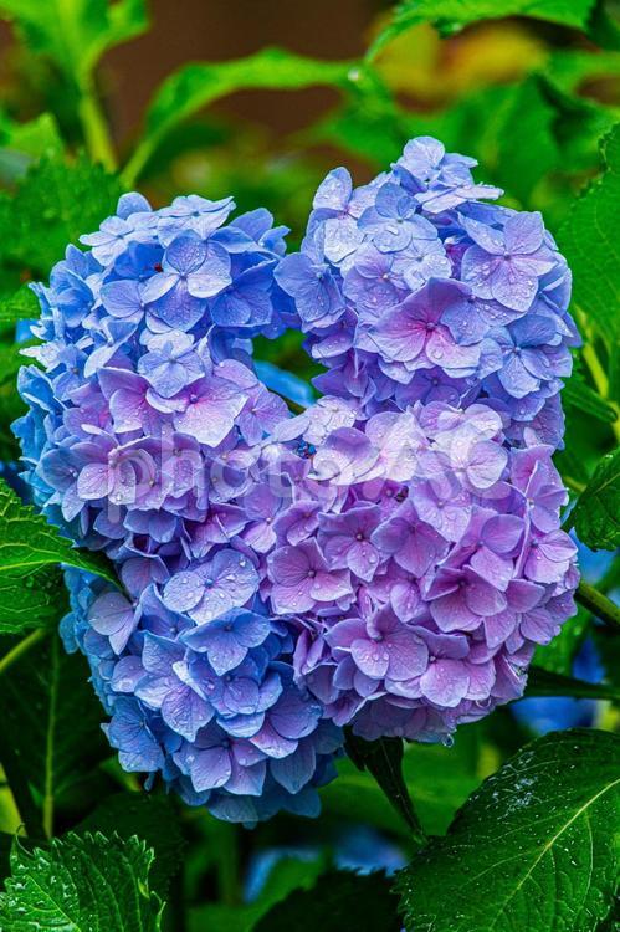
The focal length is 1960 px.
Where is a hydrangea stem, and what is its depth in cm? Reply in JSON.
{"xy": [96, 127], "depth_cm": 93.8}
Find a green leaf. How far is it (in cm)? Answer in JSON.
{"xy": [227, 81], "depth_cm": 84.5}
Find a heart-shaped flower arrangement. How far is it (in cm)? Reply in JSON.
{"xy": [319, 496], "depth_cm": 55.3}
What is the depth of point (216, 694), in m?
0.558
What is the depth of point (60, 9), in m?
0.914
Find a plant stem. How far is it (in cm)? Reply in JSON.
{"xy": [50, 742], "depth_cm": 68.1}
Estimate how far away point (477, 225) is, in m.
0.574
